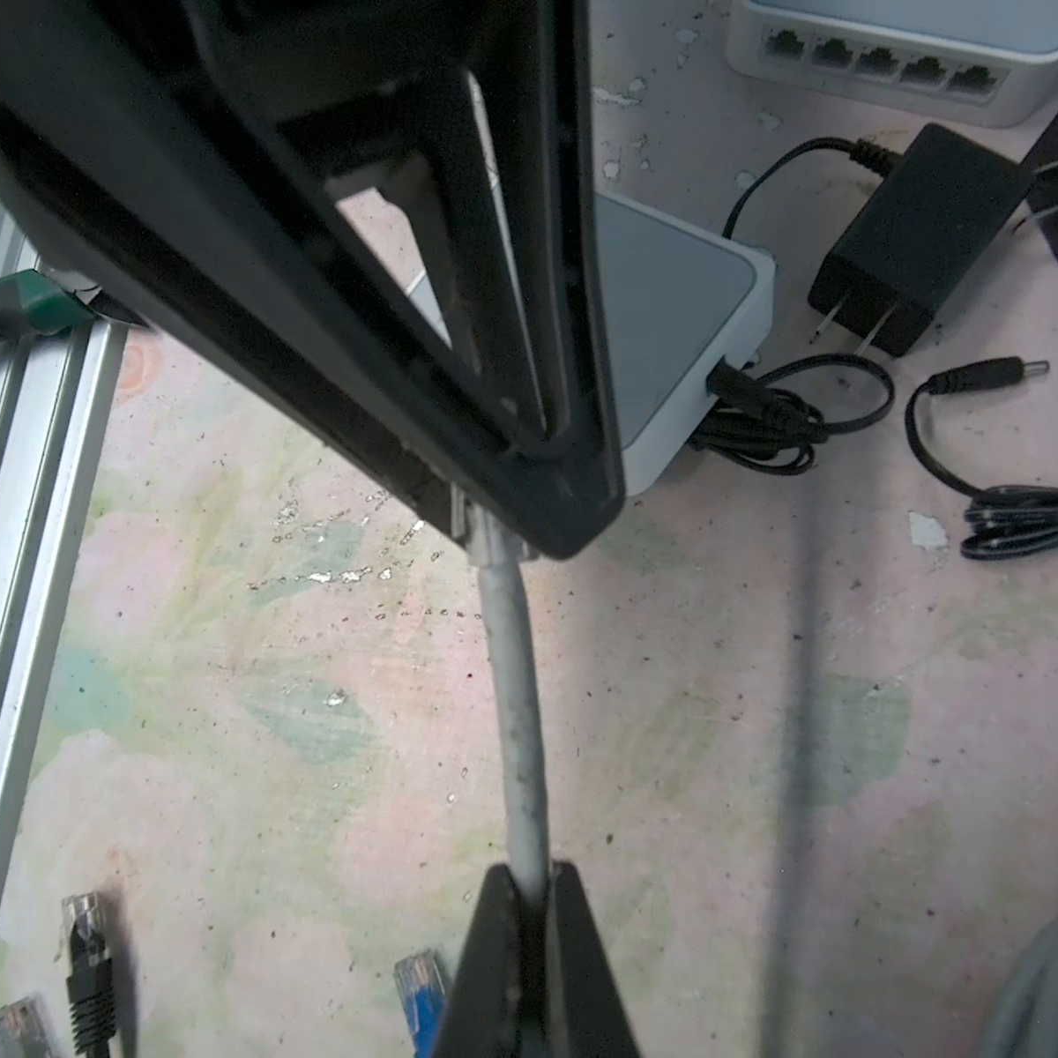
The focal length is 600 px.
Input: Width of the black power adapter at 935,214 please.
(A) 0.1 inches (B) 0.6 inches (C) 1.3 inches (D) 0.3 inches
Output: C
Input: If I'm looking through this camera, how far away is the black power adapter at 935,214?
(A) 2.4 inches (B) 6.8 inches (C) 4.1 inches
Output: B
